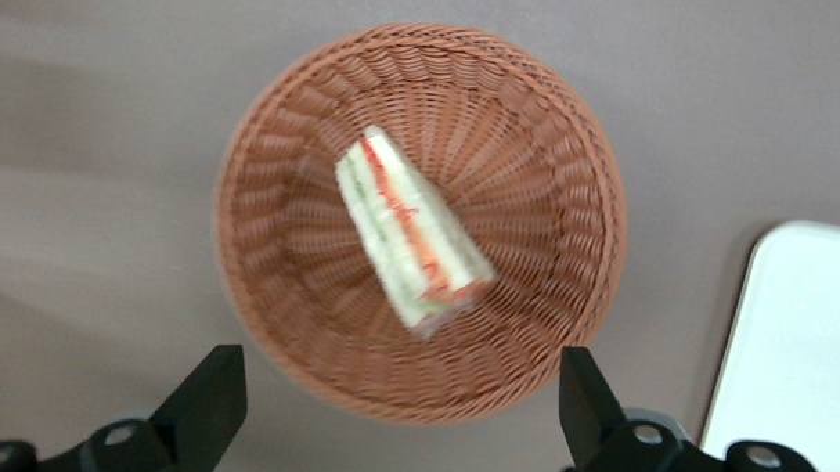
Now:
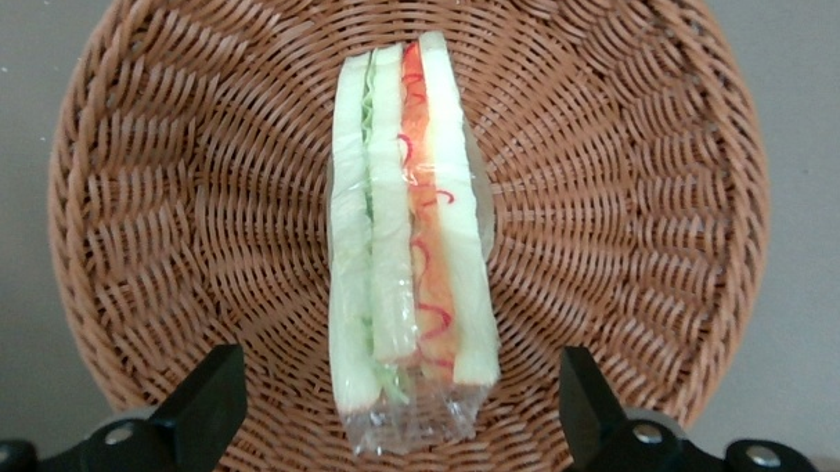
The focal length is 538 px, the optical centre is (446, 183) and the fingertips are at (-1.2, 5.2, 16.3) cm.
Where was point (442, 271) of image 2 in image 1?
[425, 247]
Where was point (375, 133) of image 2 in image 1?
[368, 198]
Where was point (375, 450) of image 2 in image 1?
[430, 336]
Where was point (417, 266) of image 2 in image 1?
[413, 251]
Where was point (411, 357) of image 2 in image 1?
[428, 291]
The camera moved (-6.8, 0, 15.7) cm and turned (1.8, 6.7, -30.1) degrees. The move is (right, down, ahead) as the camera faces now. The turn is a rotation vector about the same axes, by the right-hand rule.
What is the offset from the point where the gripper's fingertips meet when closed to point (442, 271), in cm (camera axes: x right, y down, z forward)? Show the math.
Same point in image 1: (425, 247)
Lens distortion: small
With the camera's turn undone = (425, 247) rotated by (-1.8, -6.7, 30.1) degrees = (330, 229)
Shift in x = 330 - 442 = -112 px
Pixels from centre = 330 - 446 = -116 px
Depth = (focal length * move right - pixels from centre * move ahead) / shift = (538 * (-6.8) - (-116) * 15.7) / (-112) = (-3658.4 - (-1821.2)) / (-112) = -1837.2 / (-112) = 16.4 cm
Right of the camera = (x - centre x) * depth / focal length = (442 - 446) * 16.4 / 538 = -0.1 cm
Down from the camera = (y - centre y) * depth / focal length = (271 - 183) * 16.4 / 538 = 2.7 cm
From the fingertips = (right, down, depth) - fingertips = (-0.1, 2.7, 16.4) - (-1.2, 5.2, 16.3) = (1.1, -2.5, 0.1) cm
Between the fingers? no
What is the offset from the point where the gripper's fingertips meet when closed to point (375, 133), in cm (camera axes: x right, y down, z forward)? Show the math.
Same point in image 1: (368, 198)
Lens distortion: small
With the camera's turn undone = (368, 198) rotated by (-1.8, -6.7, 30.1) degrees = (304, 156)
Shift in x = 304 - 375 = -71 px
Pixels from centre = 304 - 446 = -142 px
Depth = (focal length * move right - pixels from centre * move ahead) / shift = (538 * (-6.8) - (-142) * 15.7) / (-71) = (-3658.4 - (-2229.4)) / (-71) = -1429 / (-71) = 20.1 cm
Right of the camera = (x - centre x) * depth / focal length = (375 - 446) * 20.1 / 538 = -2.7 cm
Down from the camera = (y - centre y) * depth / focal length = (133 - 183) * 20.1 / 538 = -1.9 cm
From the fingertips = (right, down, depth) - fingertips = (-2.7, -1.9, 20.1) - (-1.2, 5.2, 16.3) = (-1.5, -7.1, 3.8) cm
Between the fingers? no
